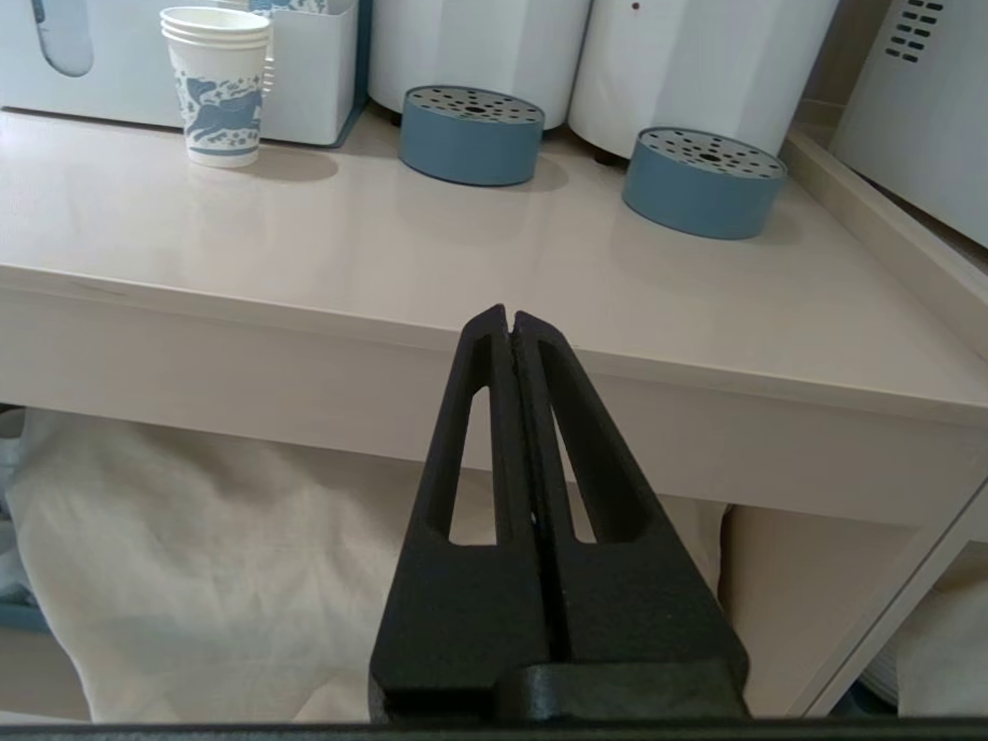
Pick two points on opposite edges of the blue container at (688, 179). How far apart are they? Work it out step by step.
Real size ≈ 11.3 cm
Endpoints: (629, 164), (772, 202)
Size in pixels = √((772 - 629)² + (202 - 164)²) = 148 px
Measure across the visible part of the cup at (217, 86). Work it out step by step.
Real size ≈ 5.9 cm
Endpoints: (176, 86), (262, 86)
Size in pixels = 262 - 176 = 86 px
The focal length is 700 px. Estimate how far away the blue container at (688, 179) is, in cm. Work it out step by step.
Distance from the camera = focal length · real size / size in pixels = 700 · 11.3 / 148 = 53.4 cm
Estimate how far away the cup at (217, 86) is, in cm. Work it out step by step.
Distance from the camera = focal length · real size / size in pixels = 700 · 5.9 / 86 = 48.0 cm
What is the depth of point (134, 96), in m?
0.567
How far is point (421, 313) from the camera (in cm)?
39.0
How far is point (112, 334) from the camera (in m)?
0.398
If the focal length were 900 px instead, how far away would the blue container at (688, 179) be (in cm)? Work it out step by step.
Distance from the camera = focal length · real size / size in pixels = 900 · 11.3 / 148 = 68.7 cm
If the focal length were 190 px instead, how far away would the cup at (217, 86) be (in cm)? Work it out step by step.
Distance from the camera = focal length · real size / size in pixels = 190 · 5.9 / 86 = 13.0 cm
